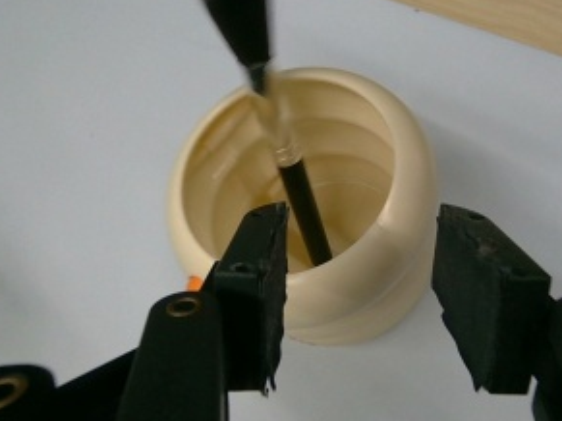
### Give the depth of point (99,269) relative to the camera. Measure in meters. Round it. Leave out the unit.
0.28

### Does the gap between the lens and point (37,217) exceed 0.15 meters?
yes

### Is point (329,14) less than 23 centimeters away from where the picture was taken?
no

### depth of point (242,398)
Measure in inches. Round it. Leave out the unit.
8

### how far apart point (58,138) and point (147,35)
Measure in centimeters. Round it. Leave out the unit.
11

